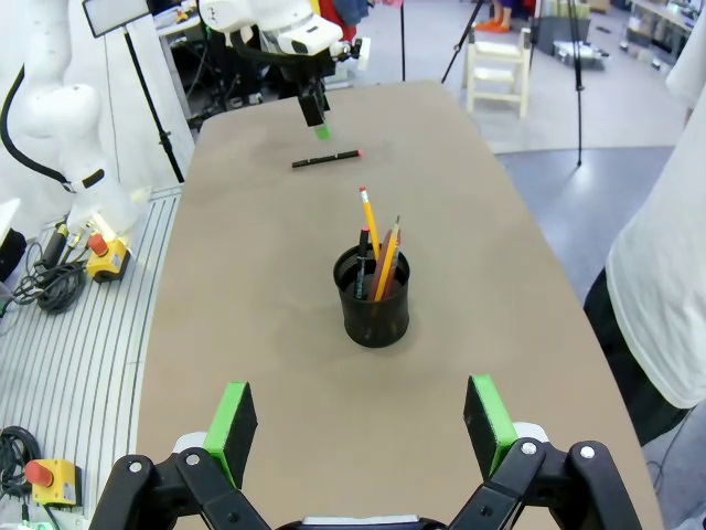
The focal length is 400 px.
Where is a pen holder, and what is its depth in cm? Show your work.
Location: (376, 325)
Opposite edges: (371, 245), (371, 347)
Size in the image = 347 - 245 = 102 px
Physical size ≈ 12.0 cm
Distance = focal length * physical size / size in the image = 400 * 12.0 / 102 = 47.1 cm
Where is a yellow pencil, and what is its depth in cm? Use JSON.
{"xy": [376, 247], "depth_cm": 44.2}
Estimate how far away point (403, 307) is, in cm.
44.6
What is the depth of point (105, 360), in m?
0.660
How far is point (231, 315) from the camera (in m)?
0.535
